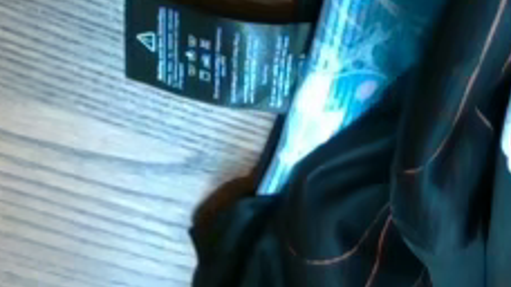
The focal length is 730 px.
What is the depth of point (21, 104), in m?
0.20
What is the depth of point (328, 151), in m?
0.19
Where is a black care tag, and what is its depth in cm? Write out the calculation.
Position in the image: (227, 61)
Edges: (127, 28), (299, 75)
Size in pixels = sqrt((299 - 127)**2 + (75 - 28)**2) = 178 px
Actual size ~ 4.4 cm
Depth = focal length * actual size / size in pixels = 730 * 4.4 / 178 = 18.0 cm
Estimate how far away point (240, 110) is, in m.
0.20
